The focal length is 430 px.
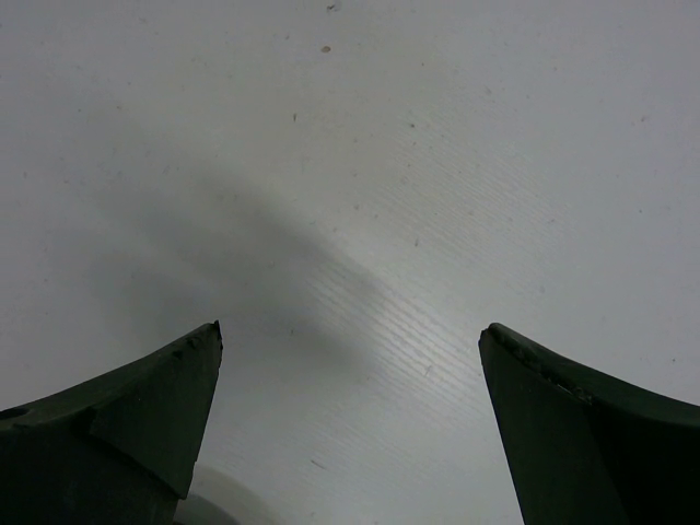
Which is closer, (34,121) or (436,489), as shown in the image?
(34,121)

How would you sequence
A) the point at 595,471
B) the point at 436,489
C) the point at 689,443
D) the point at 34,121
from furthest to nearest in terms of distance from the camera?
the point at 436,489 > the point at 34,121 > the point at 595,471 > the point at 689,443

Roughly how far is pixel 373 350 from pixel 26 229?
204 millimetres

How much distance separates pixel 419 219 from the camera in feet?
0.859

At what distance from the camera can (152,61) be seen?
0.790 feet

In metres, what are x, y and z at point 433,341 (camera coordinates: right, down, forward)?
(0.052, 0.046, 0.263)

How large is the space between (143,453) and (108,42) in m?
0.238

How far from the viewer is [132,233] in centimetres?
23.9

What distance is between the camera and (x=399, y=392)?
0.260m

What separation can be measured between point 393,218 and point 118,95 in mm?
171

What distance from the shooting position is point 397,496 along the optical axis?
0.260 meters

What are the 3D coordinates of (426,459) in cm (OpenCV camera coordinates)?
(4.8, 11.9, 26.2)

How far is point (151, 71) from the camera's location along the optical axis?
0.241m

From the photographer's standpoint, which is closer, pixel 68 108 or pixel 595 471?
pixel 595 471

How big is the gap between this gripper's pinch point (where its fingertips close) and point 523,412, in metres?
0.063

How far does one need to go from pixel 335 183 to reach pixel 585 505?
206 mm

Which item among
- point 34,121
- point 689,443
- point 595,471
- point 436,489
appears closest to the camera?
point 689,443

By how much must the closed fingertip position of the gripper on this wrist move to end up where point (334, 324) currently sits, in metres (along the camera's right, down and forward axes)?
(-0.007, 0.011, 0.106)

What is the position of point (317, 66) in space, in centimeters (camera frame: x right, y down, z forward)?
(-1.9, -12.0, 25.4)

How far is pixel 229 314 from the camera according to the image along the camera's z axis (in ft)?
0.807

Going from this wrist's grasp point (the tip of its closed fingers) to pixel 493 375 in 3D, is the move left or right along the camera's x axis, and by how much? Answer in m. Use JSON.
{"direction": "right", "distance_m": 0.048}

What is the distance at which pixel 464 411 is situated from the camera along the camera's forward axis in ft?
0.871

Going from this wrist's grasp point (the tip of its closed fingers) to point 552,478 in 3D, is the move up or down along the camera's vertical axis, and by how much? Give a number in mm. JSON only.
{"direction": "down", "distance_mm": 24}

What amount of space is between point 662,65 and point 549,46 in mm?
84

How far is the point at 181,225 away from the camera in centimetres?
24.3

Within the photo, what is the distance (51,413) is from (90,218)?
0.193 meters
